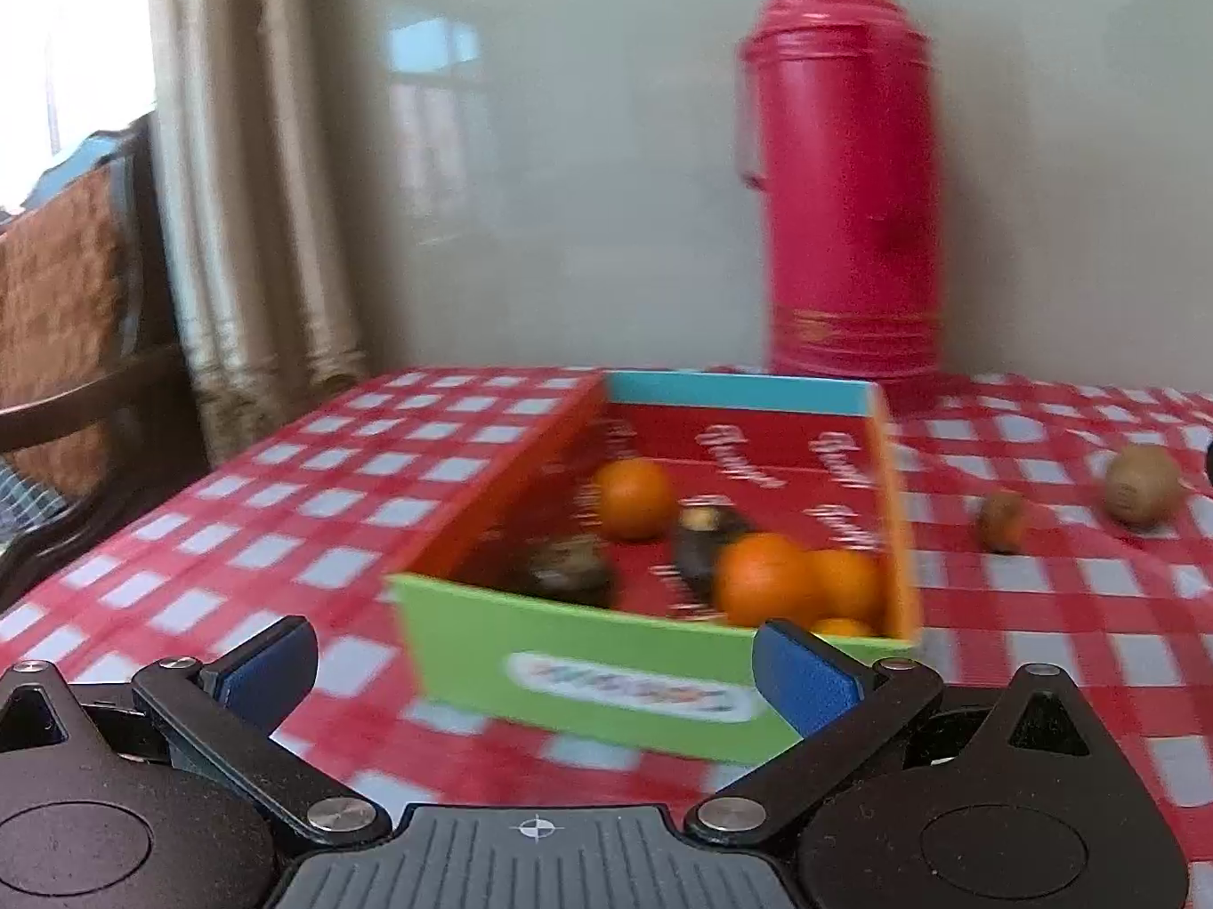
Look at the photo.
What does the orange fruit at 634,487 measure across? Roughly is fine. 38 millimeters.
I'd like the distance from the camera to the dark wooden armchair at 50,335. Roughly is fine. 783 millimeters.
